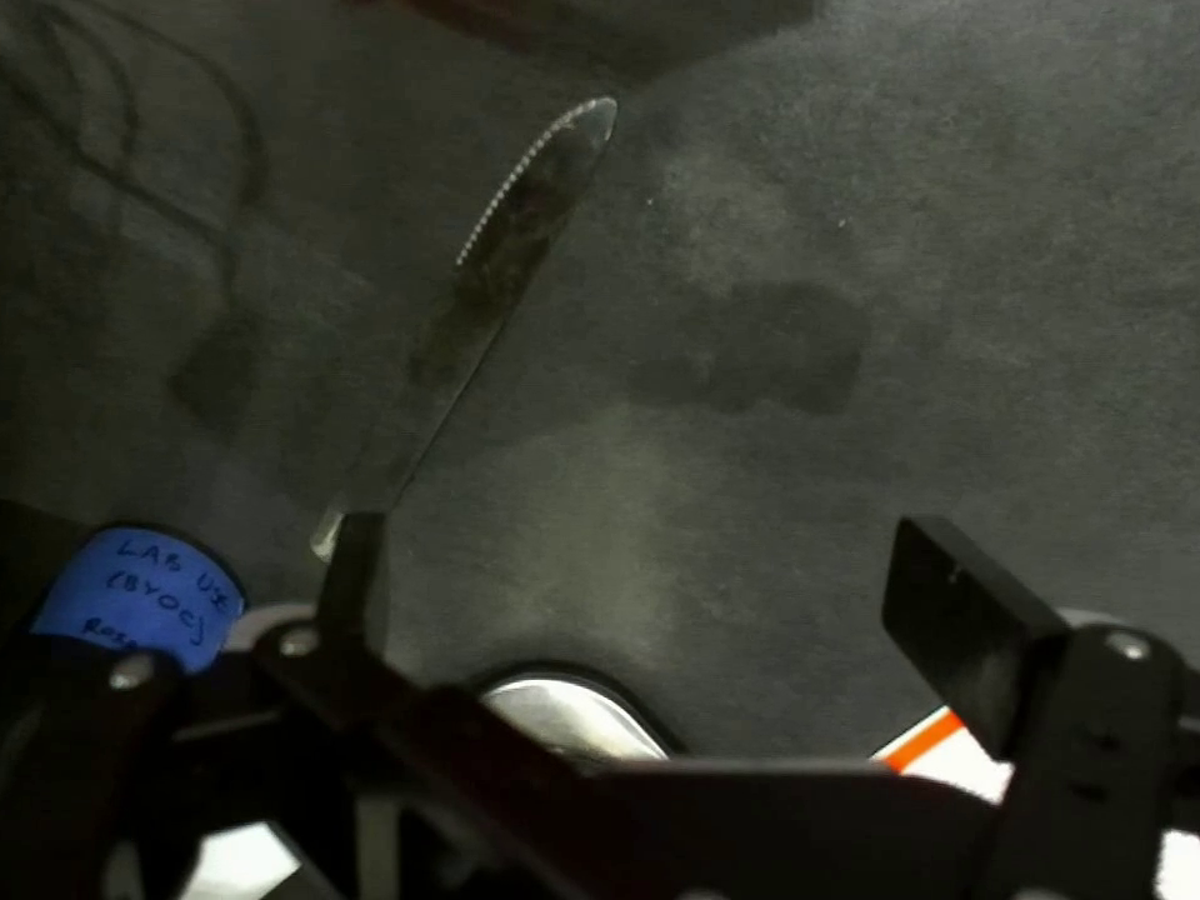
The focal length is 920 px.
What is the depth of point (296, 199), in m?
0.224
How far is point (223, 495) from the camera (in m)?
0.285
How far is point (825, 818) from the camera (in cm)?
8.8
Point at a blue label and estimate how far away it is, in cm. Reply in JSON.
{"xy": [146, 595], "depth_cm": 27.3}
